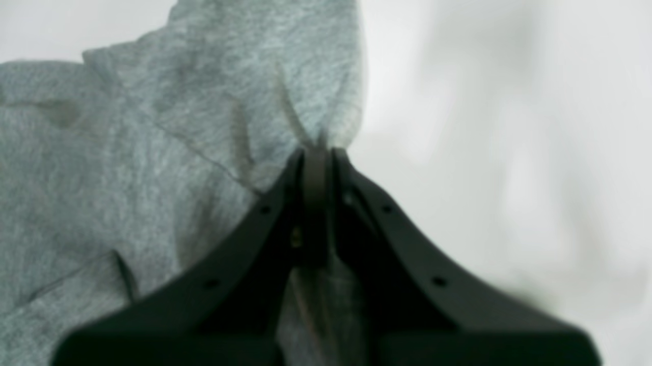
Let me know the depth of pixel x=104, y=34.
I'd estimate 15.0 centimeters.
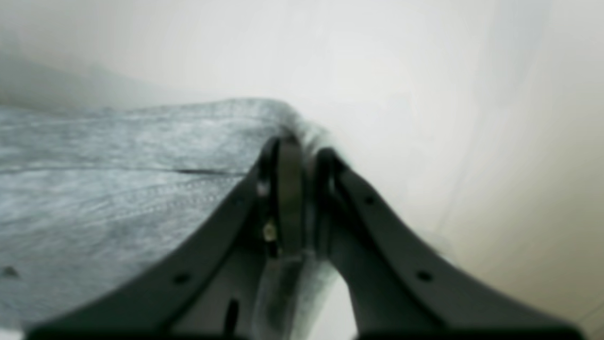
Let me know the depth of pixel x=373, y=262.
I'd estimate 6.9 centimeters.
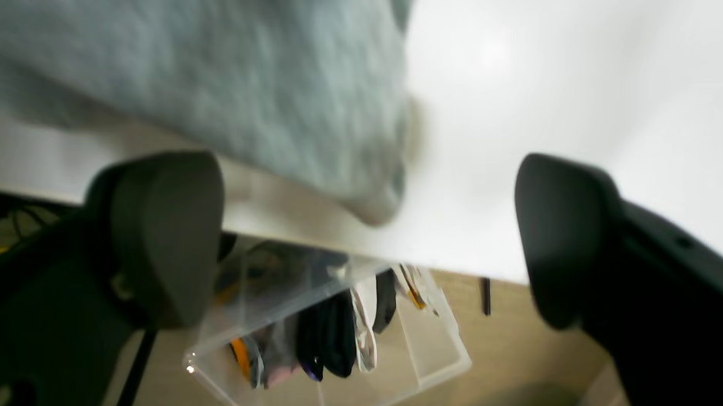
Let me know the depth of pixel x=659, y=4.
I'd estimate 13.5 centimeters.
